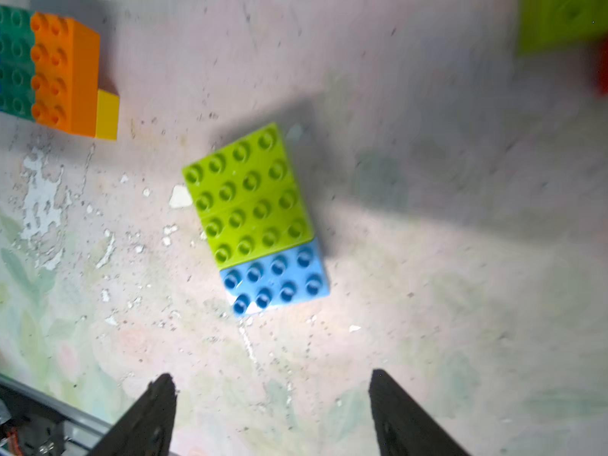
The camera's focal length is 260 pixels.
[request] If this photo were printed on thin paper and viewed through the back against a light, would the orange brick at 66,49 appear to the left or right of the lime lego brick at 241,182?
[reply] right
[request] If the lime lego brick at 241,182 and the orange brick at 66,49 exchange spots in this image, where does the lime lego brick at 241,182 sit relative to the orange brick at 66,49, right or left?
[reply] left
